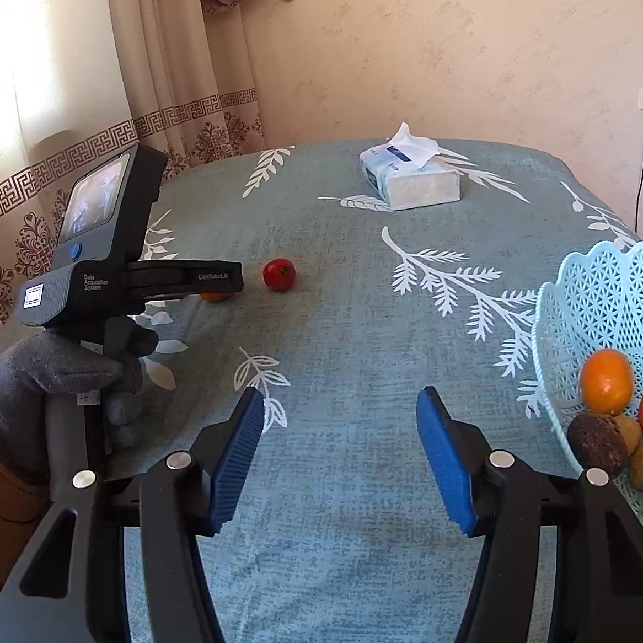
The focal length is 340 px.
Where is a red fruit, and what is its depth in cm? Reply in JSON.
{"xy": [279, 274], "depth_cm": 28.1}
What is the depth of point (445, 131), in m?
1.00
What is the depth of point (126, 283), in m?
0.15
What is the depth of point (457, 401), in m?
0.18
